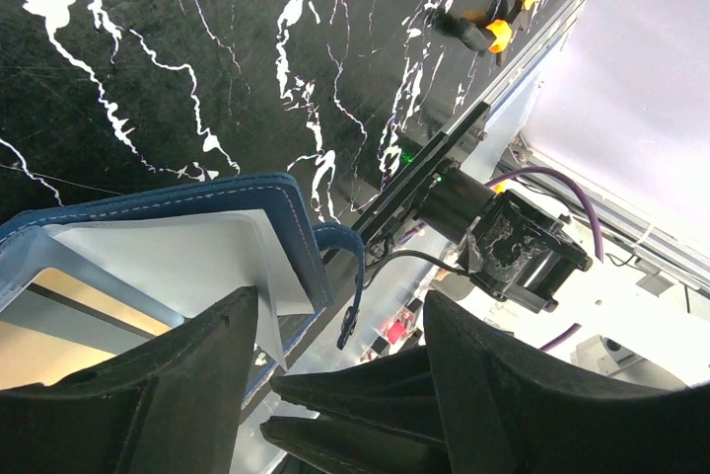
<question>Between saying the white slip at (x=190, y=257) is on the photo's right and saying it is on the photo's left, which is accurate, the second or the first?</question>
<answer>The second.</answer>
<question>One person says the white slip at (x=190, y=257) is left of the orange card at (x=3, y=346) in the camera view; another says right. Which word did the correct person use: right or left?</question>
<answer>Right.</answer>
